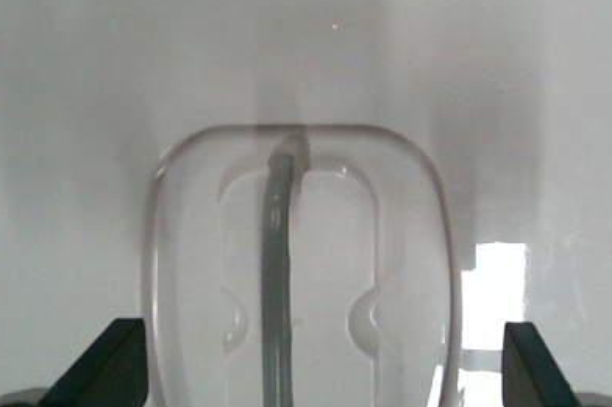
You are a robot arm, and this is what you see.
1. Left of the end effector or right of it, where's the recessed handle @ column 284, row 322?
Left.
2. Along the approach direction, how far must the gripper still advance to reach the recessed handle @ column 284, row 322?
1.0 inches.
